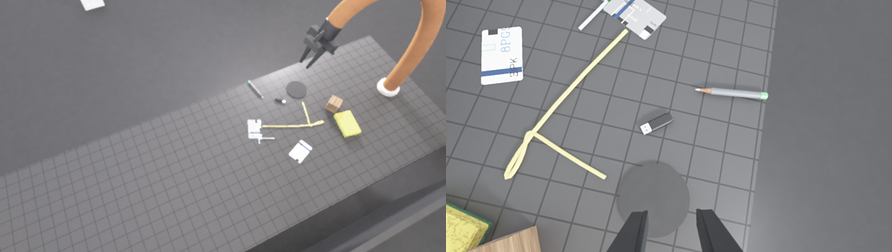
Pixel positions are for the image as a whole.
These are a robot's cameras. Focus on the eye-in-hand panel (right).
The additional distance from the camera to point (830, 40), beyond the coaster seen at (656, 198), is 906 millimetres.
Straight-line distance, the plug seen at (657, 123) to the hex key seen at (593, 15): 198 millimetres.
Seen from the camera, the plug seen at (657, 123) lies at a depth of 289 millimetres.
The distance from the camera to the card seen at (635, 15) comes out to 333 millimetres.
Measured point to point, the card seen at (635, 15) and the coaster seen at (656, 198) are 275 millimetres apart.
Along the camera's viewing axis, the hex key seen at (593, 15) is 325 millimetres out.
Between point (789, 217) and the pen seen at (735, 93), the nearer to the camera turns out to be the pen seen at (735, 93).
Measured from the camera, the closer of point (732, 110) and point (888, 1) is point (732, 110).
